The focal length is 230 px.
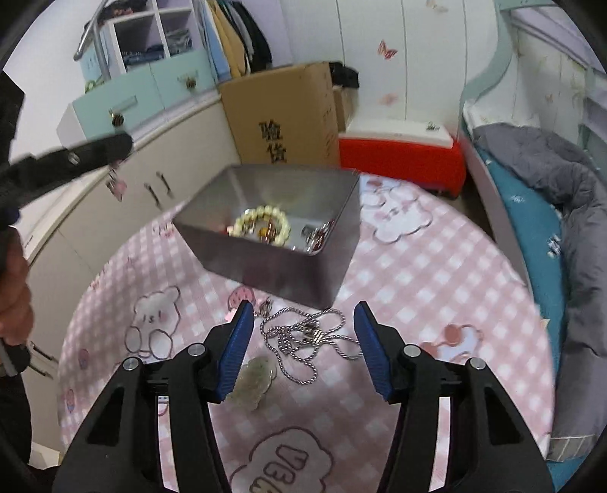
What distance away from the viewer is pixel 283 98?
0.812 m

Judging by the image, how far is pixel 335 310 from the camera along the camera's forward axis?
17.5cm

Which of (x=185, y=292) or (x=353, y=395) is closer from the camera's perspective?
(x=353, y=395)

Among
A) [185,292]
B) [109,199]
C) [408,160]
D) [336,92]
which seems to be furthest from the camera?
[408,160]

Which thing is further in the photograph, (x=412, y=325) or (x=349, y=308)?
(x=349, y=308)

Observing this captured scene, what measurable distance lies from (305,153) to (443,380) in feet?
3.456

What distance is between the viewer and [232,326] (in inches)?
3.63

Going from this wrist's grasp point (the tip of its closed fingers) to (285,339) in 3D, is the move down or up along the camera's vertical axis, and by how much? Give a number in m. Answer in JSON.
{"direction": "down", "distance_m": 0.033}

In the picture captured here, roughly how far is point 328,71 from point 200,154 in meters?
0.741

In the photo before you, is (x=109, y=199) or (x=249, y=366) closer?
(x=249, y=366)

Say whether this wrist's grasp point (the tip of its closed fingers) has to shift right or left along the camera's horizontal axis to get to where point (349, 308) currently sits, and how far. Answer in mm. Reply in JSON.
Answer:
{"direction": "right", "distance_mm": 35}

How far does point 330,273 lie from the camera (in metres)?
0.156

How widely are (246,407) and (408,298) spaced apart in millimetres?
146

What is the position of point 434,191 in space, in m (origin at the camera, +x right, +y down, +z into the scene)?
(0.844, -0.358, 1.301)

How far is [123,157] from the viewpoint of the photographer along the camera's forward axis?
0.099 m

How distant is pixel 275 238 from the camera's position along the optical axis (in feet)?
0.769

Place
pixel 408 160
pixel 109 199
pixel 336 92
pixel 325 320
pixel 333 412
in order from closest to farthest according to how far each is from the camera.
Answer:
pixel 333 412 < pixel 325 320 < pixel 109 199 < pixel 336 92 < pixel 408 160

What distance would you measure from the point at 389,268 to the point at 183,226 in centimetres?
17.8

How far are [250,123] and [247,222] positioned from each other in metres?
0.893

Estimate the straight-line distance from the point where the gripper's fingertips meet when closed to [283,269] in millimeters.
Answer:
36

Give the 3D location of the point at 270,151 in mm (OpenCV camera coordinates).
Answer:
(-151, -454, 1040)

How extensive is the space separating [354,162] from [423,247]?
1230 mm

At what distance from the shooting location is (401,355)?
0.232ft

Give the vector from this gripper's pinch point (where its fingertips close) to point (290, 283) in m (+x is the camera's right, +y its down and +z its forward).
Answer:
(-0.010, -0.011, 0.036)

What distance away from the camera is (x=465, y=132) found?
104.3 cm

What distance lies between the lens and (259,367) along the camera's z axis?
0.146m

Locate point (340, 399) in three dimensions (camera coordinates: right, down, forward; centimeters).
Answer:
(2.5, 9.9, 12.9)
